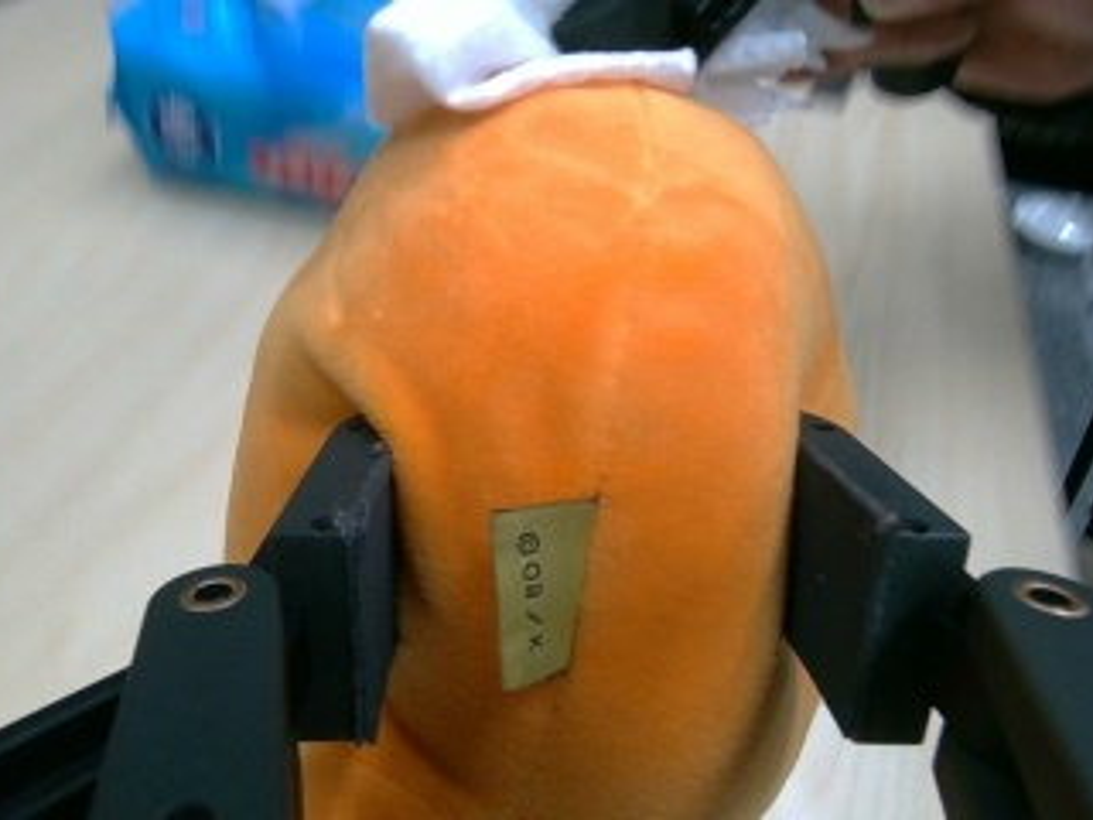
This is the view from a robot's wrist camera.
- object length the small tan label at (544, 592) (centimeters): 1.9
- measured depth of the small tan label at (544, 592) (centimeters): 7.7
